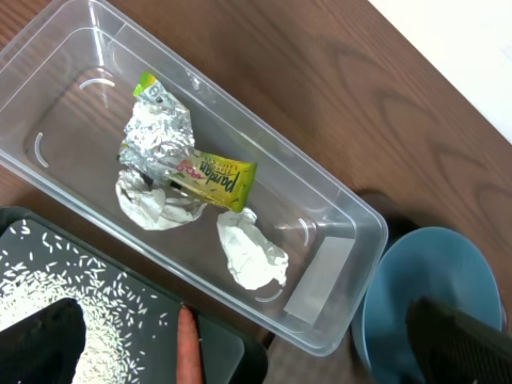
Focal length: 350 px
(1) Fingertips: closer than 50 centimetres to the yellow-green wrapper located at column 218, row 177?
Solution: Yes
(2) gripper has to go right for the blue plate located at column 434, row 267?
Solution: Yes
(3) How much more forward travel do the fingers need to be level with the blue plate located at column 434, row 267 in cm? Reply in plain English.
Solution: 27.8 centimetres ahead.
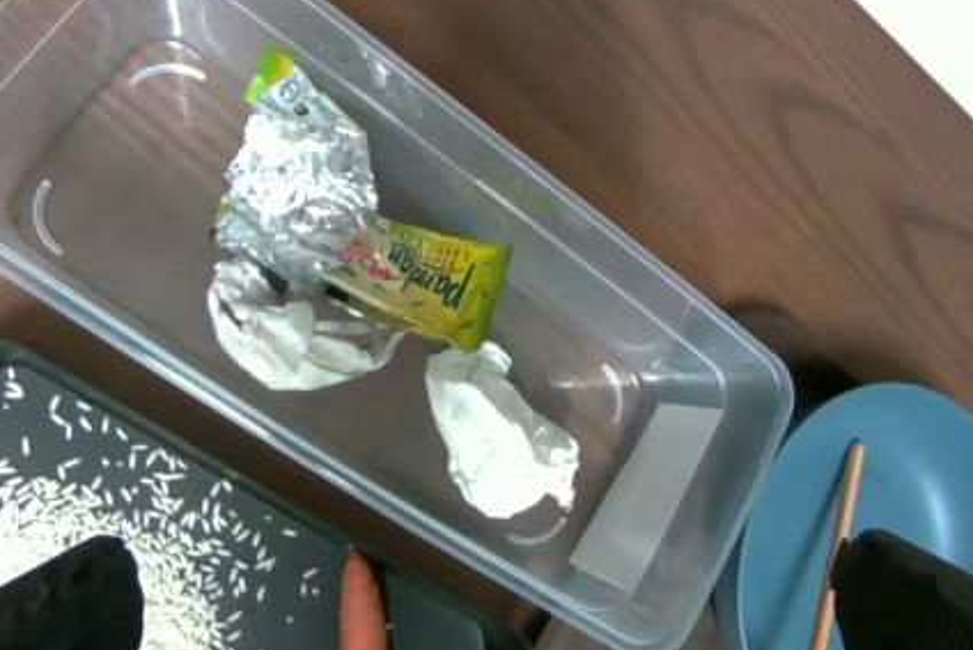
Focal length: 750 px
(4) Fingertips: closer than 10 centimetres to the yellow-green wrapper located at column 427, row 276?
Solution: No
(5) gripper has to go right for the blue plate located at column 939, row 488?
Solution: Yes
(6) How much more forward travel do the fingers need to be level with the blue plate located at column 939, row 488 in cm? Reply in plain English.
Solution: 27.2 centimetres ahead.
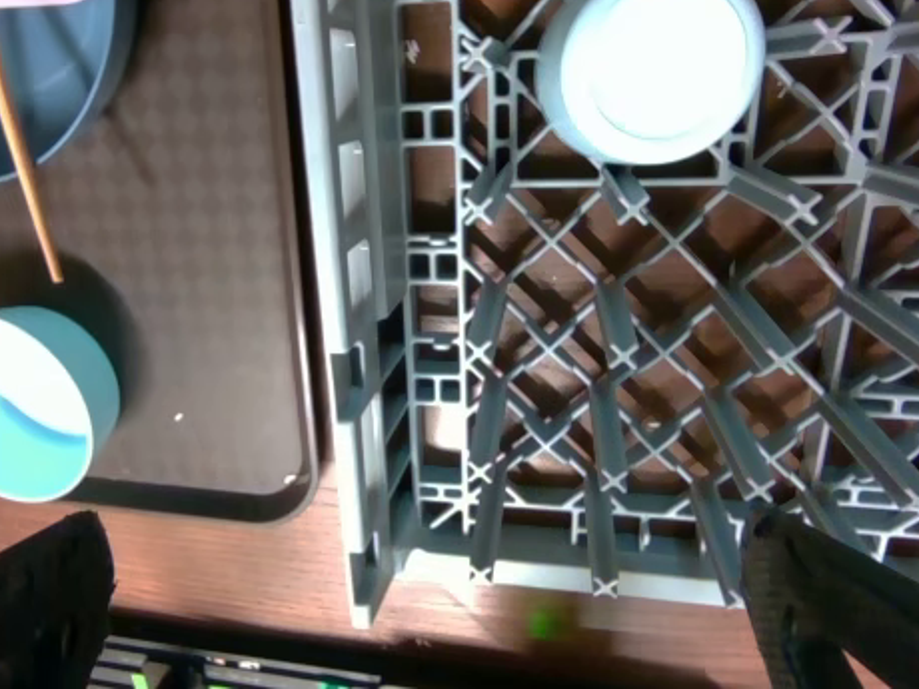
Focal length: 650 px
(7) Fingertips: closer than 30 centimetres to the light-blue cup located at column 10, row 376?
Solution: No
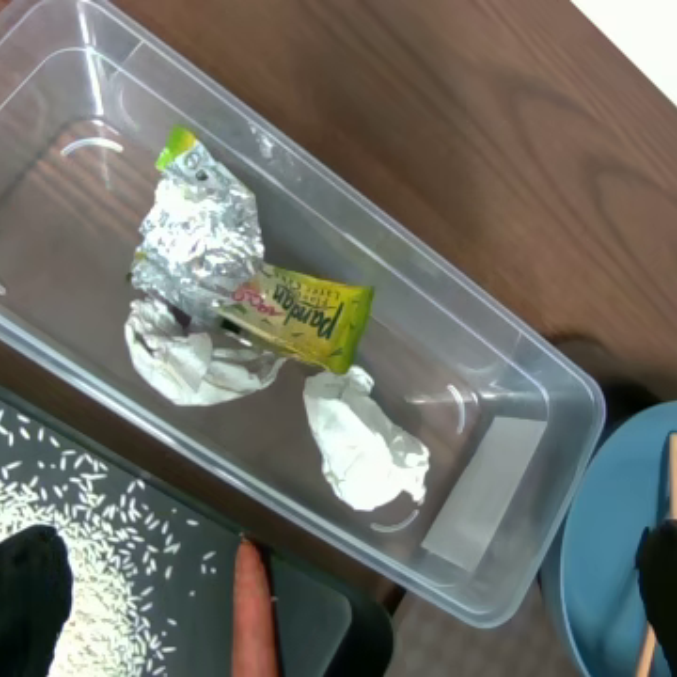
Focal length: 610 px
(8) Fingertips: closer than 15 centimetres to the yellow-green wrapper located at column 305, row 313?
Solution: No
